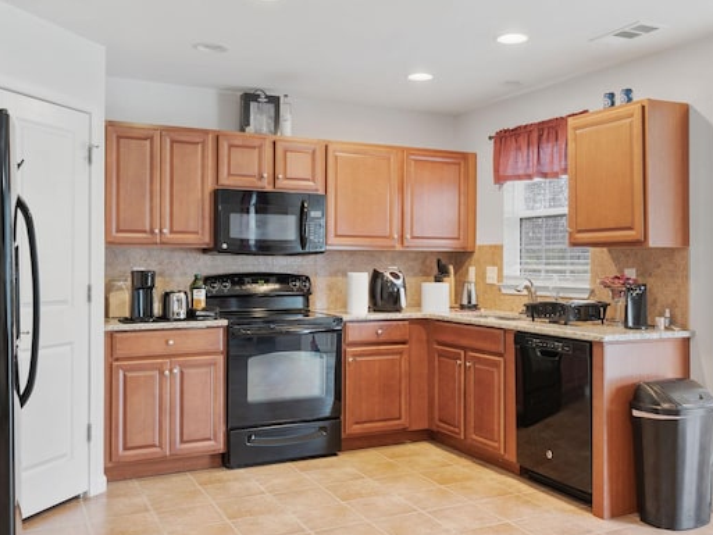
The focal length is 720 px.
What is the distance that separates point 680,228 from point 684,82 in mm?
801

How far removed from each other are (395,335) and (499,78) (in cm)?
186

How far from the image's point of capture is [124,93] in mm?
4842

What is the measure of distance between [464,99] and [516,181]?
74cm

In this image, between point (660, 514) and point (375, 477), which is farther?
point (375, 477)

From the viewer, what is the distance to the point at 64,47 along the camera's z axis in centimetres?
379

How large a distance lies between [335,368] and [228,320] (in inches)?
30.8

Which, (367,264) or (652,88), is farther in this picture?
(367,264)

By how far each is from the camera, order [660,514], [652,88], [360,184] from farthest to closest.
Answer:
[360,184], [652,88], [660,514]

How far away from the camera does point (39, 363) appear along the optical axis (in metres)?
3.62

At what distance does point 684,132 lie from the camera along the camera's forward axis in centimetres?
377

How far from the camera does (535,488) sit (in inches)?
158

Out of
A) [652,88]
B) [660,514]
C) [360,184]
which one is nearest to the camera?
[660,514]

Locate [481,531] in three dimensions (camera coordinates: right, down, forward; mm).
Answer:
(588, 1241, 3396)

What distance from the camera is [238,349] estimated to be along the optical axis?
4.50 meters

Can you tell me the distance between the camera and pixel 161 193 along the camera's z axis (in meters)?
4.60

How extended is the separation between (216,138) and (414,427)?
2.39m

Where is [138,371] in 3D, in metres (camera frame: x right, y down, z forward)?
(-1.26, 0.60, 4.24)

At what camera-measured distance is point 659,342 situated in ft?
12.1

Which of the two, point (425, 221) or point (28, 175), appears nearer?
point (28, 175)

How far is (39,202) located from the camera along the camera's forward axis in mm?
3622

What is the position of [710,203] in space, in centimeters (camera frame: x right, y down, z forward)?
(183, -33, 366)

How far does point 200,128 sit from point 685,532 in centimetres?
371
